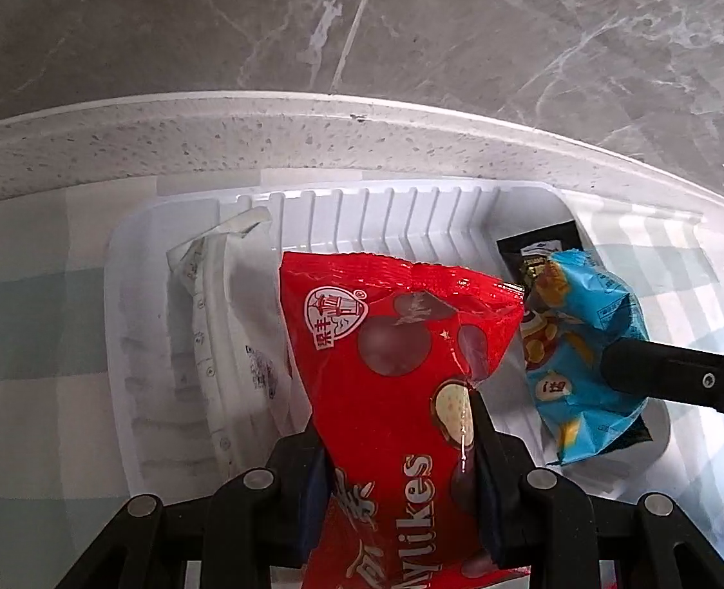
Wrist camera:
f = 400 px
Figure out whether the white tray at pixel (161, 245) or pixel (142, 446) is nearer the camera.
pixel (142, 446)
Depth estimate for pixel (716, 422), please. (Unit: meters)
0.245 m
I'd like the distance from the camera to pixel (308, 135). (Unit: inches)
7.4 in
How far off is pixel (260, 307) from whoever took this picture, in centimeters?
15.0 cm
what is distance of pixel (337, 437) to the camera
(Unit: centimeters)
9.1 cm
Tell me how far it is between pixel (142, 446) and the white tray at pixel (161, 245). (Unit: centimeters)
8.9 cm
